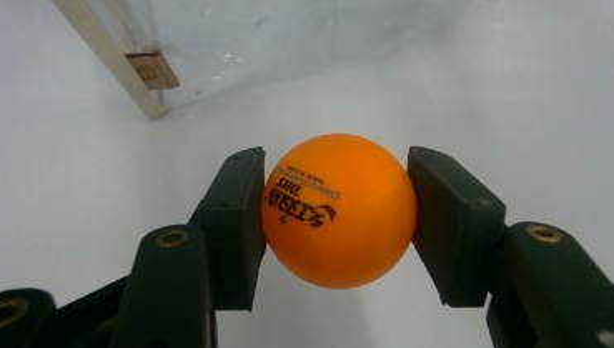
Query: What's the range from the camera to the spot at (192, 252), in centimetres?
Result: about 6.9 centimeters
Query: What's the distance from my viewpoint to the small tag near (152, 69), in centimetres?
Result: about 19.0 centimeters
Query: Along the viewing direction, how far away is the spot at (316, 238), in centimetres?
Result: about 8.7 centimeters
